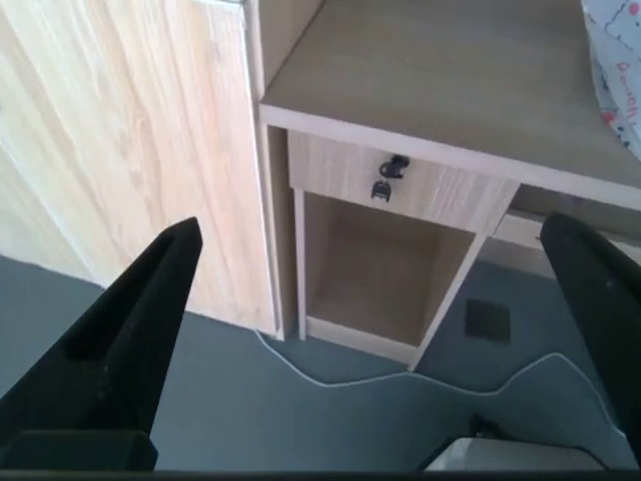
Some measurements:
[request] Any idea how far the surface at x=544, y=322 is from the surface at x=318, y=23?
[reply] 885 mm.
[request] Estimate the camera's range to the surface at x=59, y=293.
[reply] 1087 mm.
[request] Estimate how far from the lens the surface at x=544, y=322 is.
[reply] 1080 mm.
